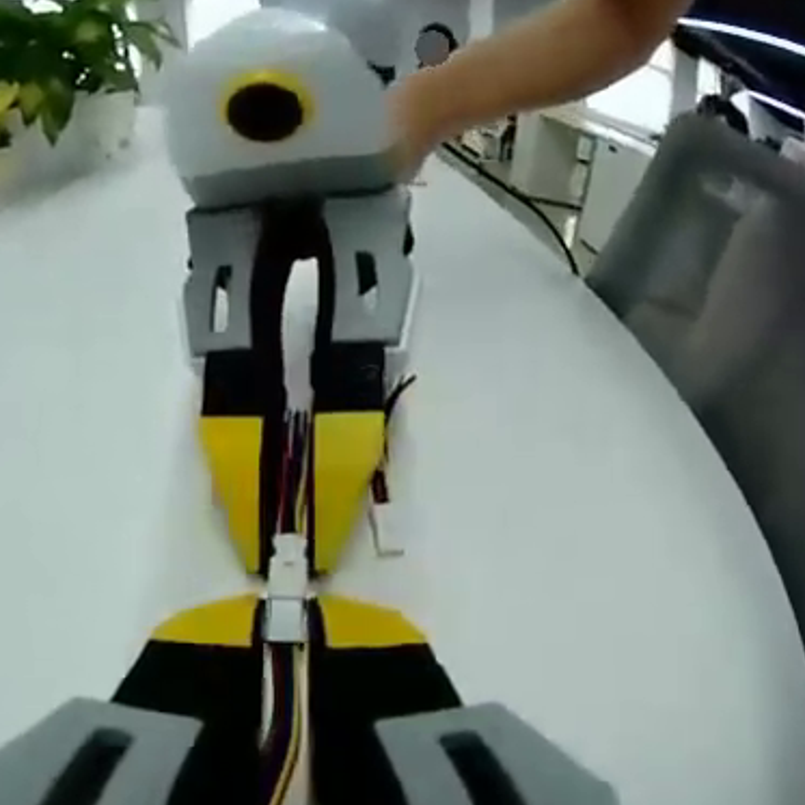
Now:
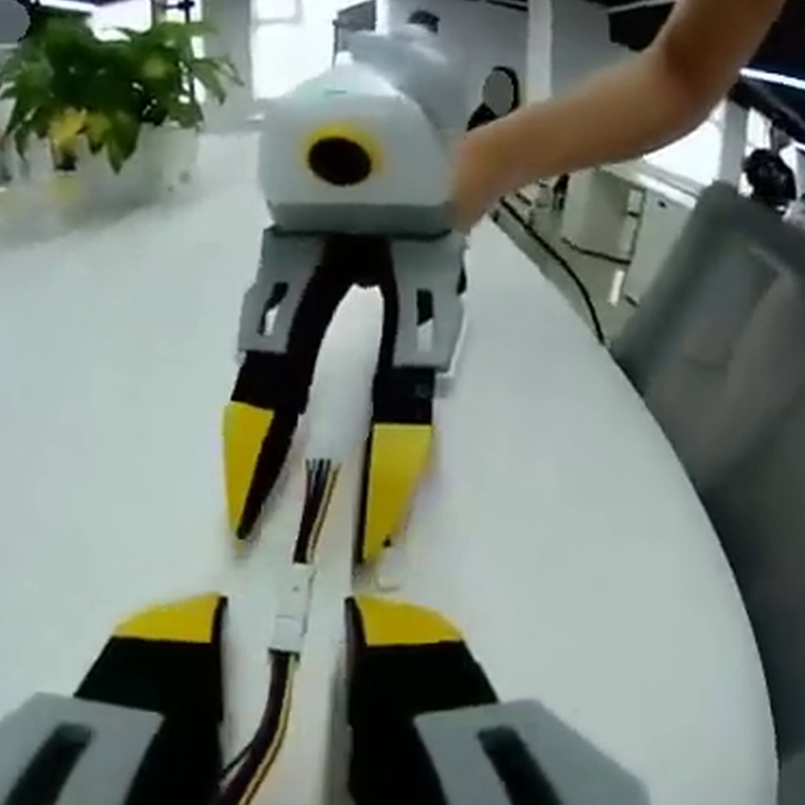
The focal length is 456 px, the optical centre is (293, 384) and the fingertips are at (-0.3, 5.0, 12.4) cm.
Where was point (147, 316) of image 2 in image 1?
[88, 284]
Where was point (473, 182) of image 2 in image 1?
[413, 126]
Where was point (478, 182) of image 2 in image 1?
[418, 126]
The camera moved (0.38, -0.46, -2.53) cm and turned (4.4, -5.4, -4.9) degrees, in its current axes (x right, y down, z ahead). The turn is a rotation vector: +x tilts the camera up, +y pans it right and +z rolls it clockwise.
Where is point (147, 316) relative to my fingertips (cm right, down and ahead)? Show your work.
In image 1: (88, 284)
Lens distortion: too large to triangulate
Depth by eye ≈ 33.5 cm
Right of the camera ≈ -11.2 cm
Down from the camera ≈ -5.3 cm
Offset = (right, down, depth) - fingertips = (-11.2, -5.3, 33.5) - (-0.3, 5.0, 12.4) = (-10.9, -10.3, 21.1) cm
Between the fingers? no
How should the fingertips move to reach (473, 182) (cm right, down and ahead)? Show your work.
In image 1: (413, 126)
Lens distortion: too large to triangulate
Depth by eye ≈ 21.9 cm
Right of the camera ≈ 9.9 cm
Down from the camera ≈ -11.1 cm
Offset = (right, down, depth) - fingertips = (9.9, -11.1, 21.9) - (-0.3, 5.0, 12.4) = (10.2, -16.1, 9.5) cm
Between the fingers? no
